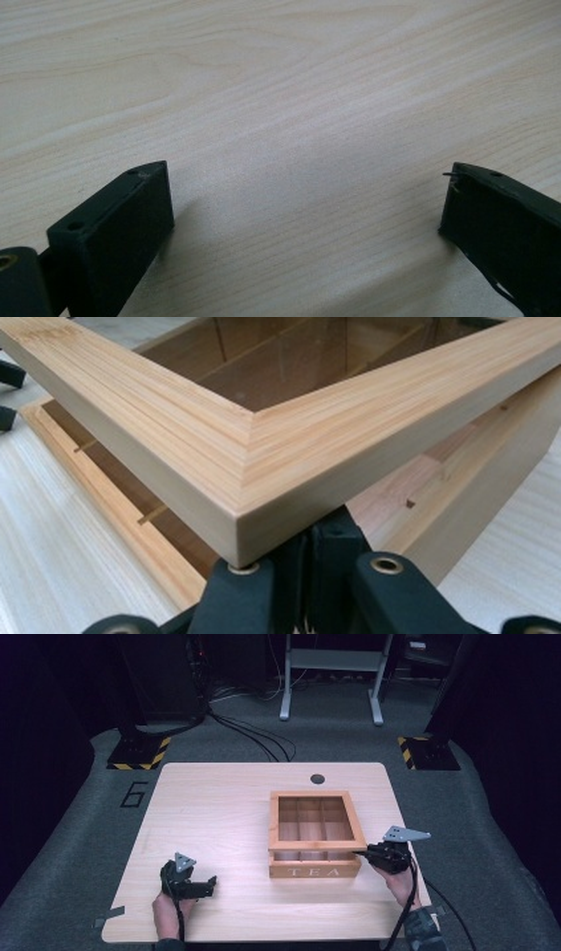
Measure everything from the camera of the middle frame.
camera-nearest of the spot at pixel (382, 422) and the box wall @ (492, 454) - the spot at pixel (382, 422)
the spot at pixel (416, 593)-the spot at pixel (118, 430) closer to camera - the spot at pixel (416, 593)
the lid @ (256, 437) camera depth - 83 millimetres
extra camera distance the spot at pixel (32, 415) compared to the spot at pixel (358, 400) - 121 millimetres
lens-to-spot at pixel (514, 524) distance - 212 millimetres
